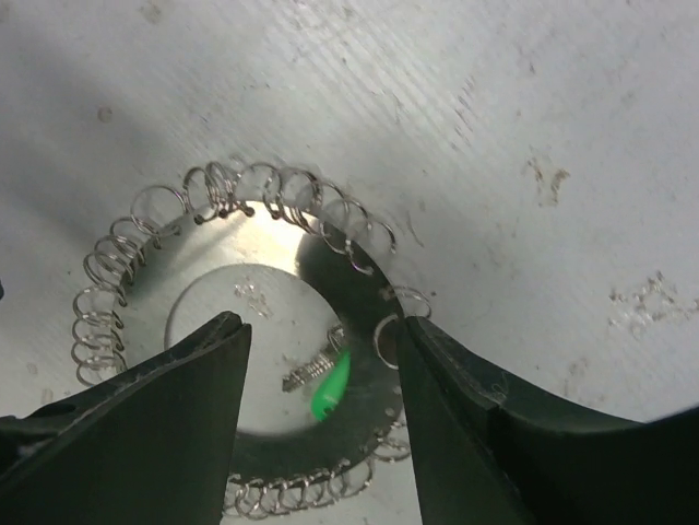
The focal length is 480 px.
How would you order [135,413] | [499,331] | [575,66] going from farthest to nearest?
[499,331]
[575,66]
[135,413]

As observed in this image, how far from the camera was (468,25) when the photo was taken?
182 mm

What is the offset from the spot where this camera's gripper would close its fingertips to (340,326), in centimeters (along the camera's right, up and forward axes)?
(0.5, -1.1, 6.5)

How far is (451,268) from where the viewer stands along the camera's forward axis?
0.672 feet

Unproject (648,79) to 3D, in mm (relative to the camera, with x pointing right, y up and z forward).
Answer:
(113, 69, 183)

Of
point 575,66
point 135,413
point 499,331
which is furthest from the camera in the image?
point 499,331

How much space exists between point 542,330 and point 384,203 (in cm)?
8.8

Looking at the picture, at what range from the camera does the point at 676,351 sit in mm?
207

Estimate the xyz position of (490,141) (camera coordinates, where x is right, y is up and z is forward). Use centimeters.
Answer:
(5.6, 4.8, 19.2)

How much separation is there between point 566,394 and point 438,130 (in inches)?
5.10

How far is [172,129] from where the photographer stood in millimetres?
198

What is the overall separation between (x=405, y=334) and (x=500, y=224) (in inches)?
3.49

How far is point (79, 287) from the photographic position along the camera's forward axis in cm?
21.8

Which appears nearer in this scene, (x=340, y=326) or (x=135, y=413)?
(x=135, y=413)

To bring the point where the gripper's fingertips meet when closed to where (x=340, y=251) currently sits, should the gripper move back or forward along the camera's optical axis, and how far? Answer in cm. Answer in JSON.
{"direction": "forward", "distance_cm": 5.7}

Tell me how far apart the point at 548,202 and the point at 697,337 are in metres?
0.087

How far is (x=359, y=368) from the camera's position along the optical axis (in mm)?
218

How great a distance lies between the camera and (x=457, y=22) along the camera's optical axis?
0.182 m

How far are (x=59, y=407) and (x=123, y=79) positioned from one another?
0.543 ft

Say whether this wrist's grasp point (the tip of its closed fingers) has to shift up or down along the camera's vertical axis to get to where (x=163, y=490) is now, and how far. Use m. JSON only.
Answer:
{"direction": "down", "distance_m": 0.018}

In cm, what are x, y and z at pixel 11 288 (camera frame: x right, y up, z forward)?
(-16.3, -1.2, 22.0)

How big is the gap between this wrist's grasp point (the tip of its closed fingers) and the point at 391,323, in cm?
6.9

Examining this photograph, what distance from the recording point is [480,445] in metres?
0.069

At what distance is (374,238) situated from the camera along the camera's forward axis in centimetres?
20.4

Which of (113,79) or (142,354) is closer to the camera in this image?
(113,79)

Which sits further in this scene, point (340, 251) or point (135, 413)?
point (340, 251)

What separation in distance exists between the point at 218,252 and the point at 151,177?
1.71 inches
